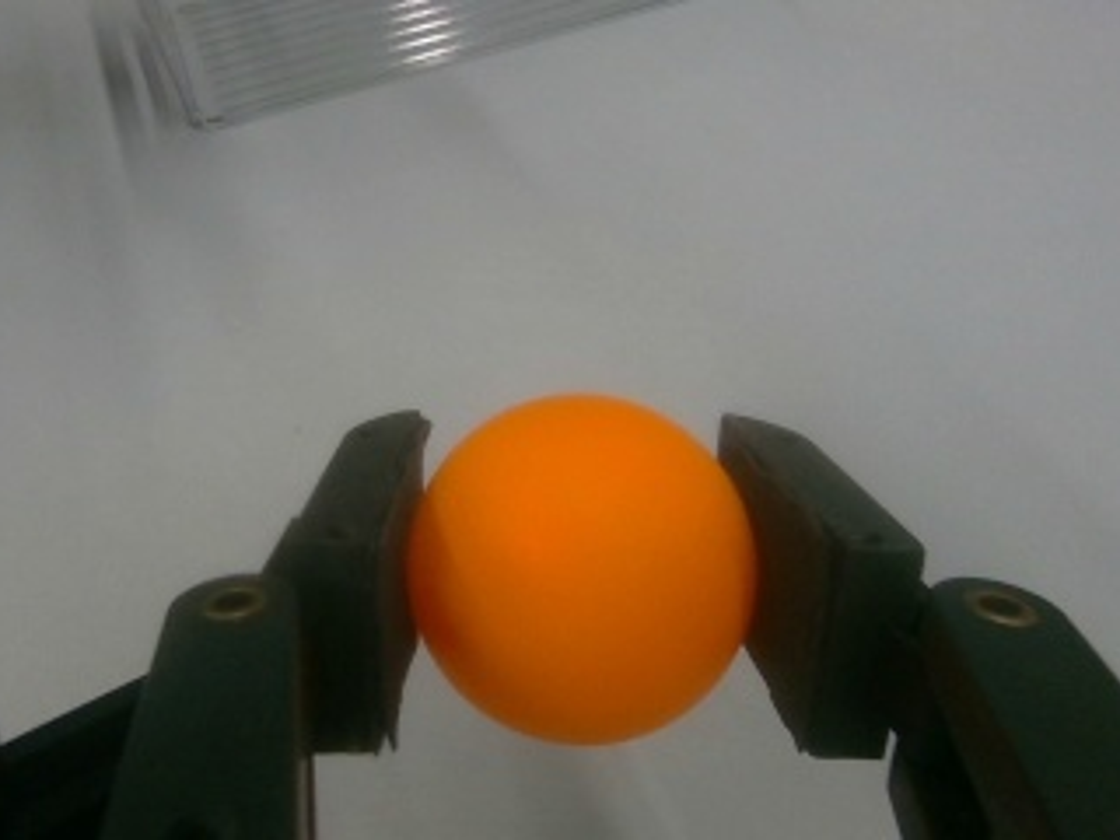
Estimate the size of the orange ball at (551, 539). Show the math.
True span ≈ 3.7 cm
Edge pixels: (459, 447), (704, 692)
Span in pixels = √((704 - 459)² + (692 - 447)²) = 346 px
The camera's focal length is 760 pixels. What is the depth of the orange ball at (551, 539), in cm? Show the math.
Depth = focal length × true span / span in pixels = 760 × 3.7 / 346 = 8.1 cm
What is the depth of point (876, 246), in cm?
22.8
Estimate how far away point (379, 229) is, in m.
0.241
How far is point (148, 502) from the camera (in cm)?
18.8
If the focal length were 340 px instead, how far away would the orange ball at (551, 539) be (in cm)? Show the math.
Depth = focal length × true span / span in pixels = 340 × 3.7 / 346 = 3.6 cm
